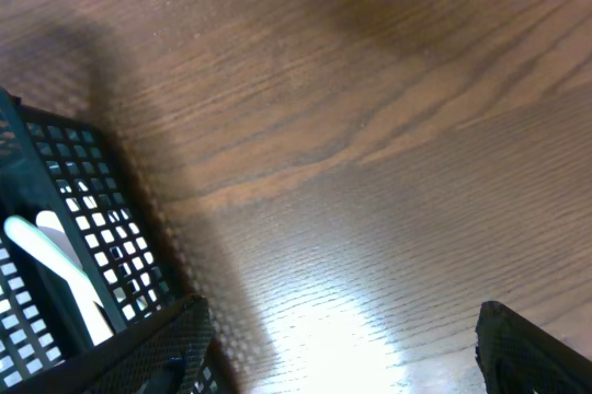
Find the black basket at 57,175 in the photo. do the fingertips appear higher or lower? lower
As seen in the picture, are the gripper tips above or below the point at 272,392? above
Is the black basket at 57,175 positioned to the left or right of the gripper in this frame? left
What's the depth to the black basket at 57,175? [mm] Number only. 202
